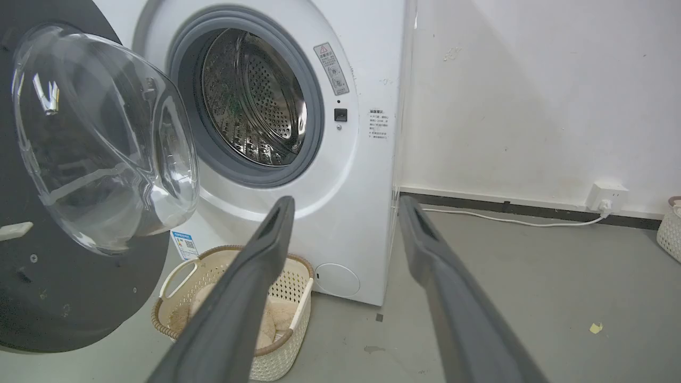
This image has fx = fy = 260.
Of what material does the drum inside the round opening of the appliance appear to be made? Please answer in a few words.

Shiny perforated metal

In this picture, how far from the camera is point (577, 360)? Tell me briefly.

Looks like 52.2 cm.

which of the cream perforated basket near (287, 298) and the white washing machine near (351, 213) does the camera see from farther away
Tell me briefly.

It would be the cream perforated basket.

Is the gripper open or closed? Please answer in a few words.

The gripper is open.

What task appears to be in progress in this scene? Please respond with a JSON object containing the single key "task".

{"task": "loading or unloading laundry at a washing machine"}

